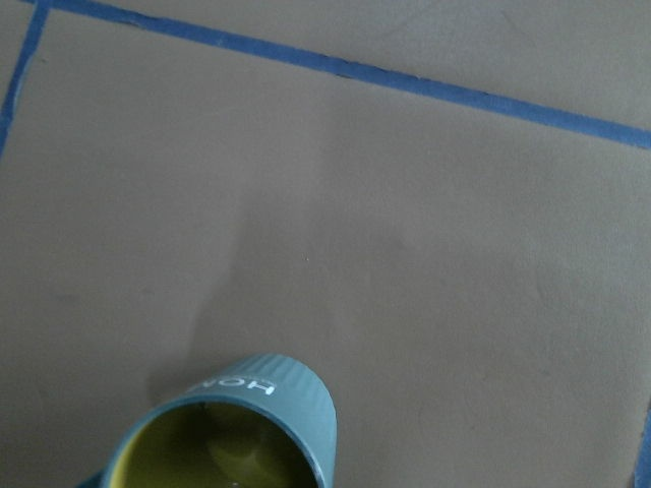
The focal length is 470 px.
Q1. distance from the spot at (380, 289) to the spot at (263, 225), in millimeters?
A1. ~76 millimeters

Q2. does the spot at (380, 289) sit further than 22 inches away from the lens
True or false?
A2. False

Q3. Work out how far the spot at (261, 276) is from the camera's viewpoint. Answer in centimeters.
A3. I'd say 26.8 centimeters.

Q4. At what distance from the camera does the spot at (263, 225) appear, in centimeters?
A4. Depth: 27.0 centimeters.

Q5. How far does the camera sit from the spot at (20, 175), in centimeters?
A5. Estimated at 28.0 centimeters.

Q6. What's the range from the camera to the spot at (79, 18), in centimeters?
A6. Maybe 28.3 centimeters.

